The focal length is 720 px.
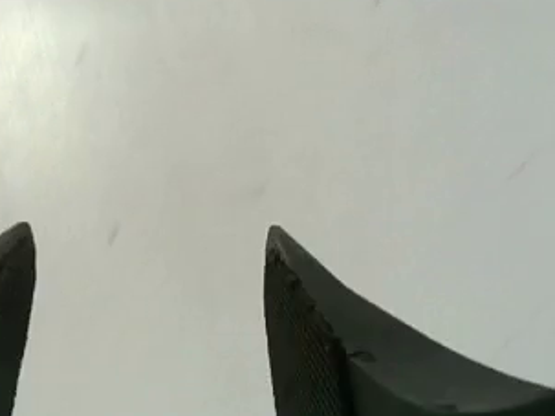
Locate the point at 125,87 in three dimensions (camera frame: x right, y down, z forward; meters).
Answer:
(-0.073, -0.058, 0.336)

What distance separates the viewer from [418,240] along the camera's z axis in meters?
0.471

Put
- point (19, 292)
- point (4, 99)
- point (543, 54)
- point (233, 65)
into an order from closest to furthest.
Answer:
point (19, 292) < point (4, 99) < point (233, 65) < point (543, 54)

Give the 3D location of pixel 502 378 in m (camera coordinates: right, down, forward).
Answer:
(0.023, 0.018, 0.080)

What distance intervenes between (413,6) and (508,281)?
8.41 inches

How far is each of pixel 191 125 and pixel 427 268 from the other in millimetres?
200

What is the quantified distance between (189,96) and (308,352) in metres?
0.275

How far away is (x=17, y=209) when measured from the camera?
0.321 metres

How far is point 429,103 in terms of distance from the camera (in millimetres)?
448

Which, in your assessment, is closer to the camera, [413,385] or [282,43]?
[413,385]

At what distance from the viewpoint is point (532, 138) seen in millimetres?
507

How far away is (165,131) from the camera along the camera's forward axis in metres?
0.353

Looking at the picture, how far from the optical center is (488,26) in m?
0.460

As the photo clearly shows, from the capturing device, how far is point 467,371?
0.267 feet

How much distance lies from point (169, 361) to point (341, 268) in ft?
0.390

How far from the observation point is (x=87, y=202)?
13.34 inches

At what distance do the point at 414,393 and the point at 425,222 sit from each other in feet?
1.343

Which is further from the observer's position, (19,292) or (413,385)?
(19,292)

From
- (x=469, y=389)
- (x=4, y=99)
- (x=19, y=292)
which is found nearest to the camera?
(x=469, y=389)

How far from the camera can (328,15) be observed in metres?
0.392

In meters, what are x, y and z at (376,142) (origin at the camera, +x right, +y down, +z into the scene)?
(0.057, -0.039, 0.432)

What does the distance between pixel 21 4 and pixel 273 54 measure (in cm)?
13.6

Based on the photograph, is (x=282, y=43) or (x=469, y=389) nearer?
(x=469, y=389)
